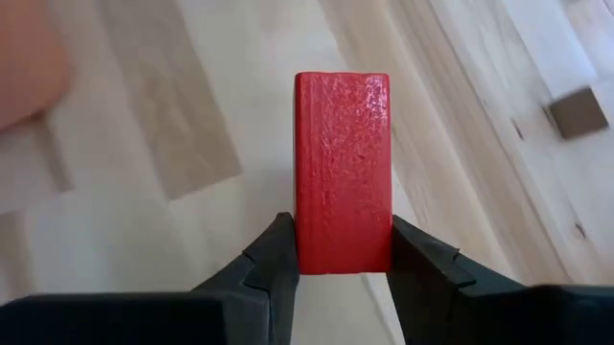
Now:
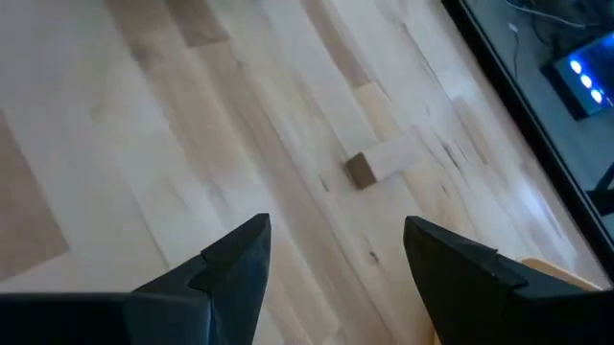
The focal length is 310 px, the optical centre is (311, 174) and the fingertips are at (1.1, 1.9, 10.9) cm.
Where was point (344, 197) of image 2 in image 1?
[544, 150]
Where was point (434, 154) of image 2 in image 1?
out of view
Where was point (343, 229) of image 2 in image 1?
[540, 190]
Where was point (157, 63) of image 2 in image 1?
out of view
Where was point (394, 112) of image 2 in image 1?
out of view
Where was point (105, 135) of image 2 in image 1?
[277, 55]
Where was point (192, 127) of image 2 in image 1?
[361, 51]
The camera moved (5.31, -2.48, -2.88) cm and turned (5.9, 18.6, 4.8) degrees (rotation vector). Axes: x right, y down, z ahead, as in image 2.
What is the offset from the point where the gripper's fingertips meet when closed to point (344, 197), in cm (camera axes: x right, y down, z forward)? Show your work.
Same point in image 1: (544, 150)
Lens distortion: small
With the camera's turn undone = (544, 150) rotated by (-5.9, -18.6, -4.8) degrees = (412, 171)
Parallax in x = 412 - 344 = 68 px
Pixels from centre = 412 - 311 = 101 px
Depth = (focal length * move right - pixels from centre * move ahead) / parallax = (310 * 5.31 - 101 * (-2.88)) / 68 = (1646.1 - (-290.88)) / 68 = 1936.98 / 68 = 28.5 cm
Right of the camera = (x - centre x) * depth / focal length = (344 - 311) * 28.5 / 310 = 3.0 cm
Down from the camera = (y - centre y) * depth / focal length = (197 - 174) * 28.5 / 310 = 2.1 cm
Offset = (right, down, depth) - fingertips = (3.0, 2.1, 28.5) - (1.1, 1.9, 10.9) = (1.9, 0.2, 17.6) cm
Between the fingers? no
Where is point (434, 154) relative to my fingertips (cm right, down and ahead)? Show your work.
Same point in image 1: out of view, so can't triangulate
Depth ~ 34.0 cm
Right of the camera = (x - centre x) * depth / focal length = (434 - 311) * 34.0 / 310 = 13.5 cm
Down from the camera = (y - centre y) * depth / focal length = (154 - 174) * 34.0 / 310 = -2.2 cm
Offset = (right, down, depth) - fingertips = (13.5, -2.2, 34.0) - (1.1, 1.9, 10.9) = (12.4, -4.1, 23.1) cm
Between the fingers? no
